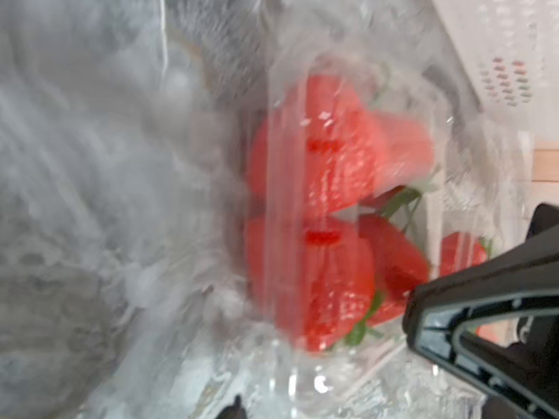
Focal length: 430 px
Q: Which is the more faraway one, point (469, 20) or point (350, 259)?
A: point (469, 20)
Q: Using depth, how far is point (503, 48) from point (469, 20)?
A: 29 mm
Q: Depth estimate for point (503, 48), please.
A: 237 mm
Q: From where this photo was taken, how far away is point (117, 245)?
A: 109 mm
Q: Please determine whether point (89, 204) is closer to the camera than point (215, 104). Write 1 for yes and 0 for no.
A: 1
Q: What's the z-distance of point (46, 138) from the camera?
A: 96 mm
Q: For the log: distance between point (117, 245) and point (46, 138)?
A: 27 mm
